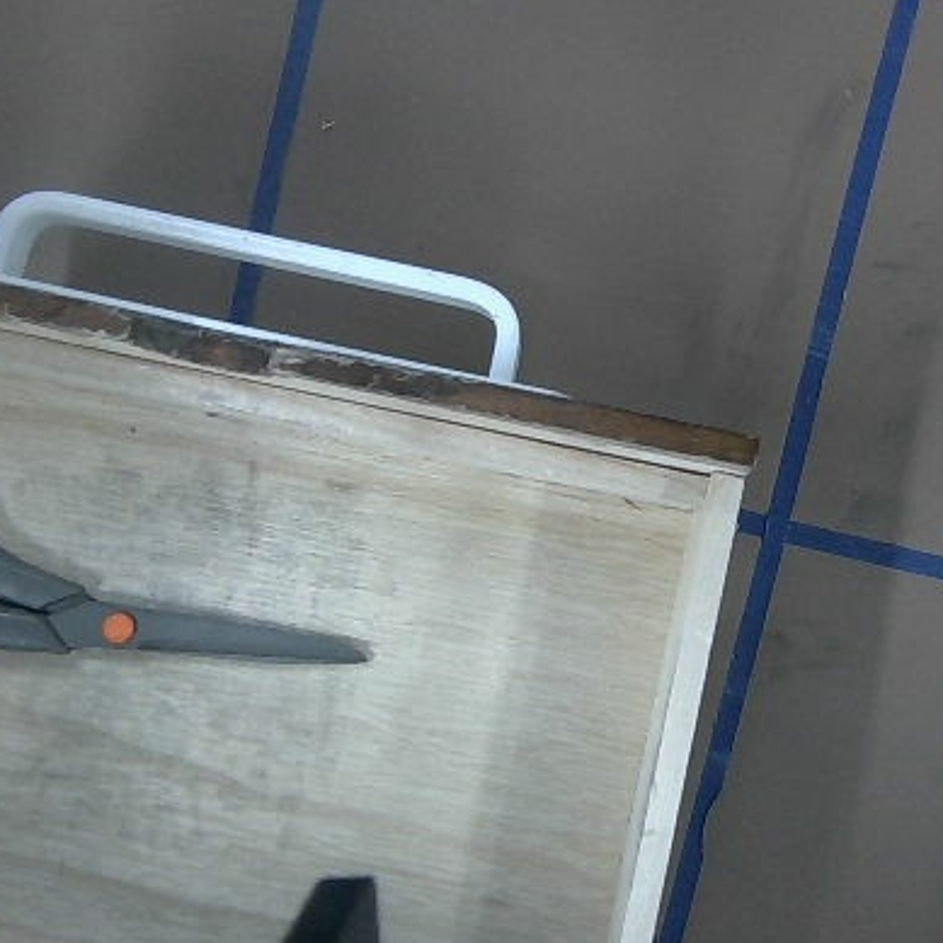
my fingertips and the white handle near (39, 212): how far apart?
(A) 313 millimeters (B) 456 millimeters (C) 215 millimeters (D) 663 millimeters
(A)
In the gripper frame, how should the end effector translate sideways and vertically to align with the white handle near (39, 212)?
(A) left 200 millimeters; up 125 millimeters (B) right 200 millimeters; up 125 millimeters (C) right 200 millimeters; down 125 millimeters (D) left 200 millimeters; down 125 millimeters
(A)
